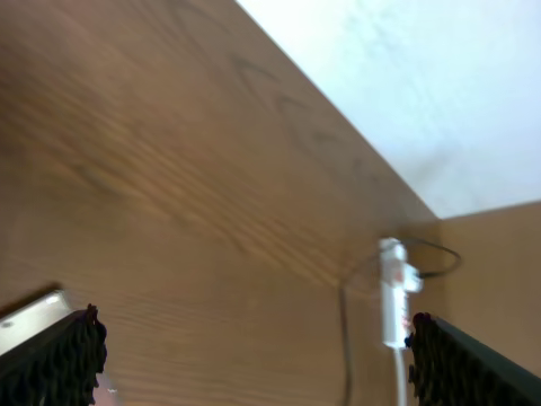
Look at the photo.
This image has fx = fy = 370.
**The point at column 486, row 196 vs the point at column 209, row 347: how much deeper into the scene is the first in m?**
0.638 m

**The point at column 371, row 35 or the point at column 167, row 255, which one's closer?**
the point at column 167, row 255

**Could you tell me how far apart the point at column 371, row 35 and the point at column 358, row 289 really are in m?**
0.418 m

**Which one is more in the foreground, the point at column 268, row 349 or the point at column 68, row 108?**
the point at column 68, row 108

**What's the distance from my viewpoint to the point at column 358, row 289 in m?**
0.643 m

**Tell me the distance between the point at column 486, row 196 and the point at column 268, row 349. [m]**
0.846 m

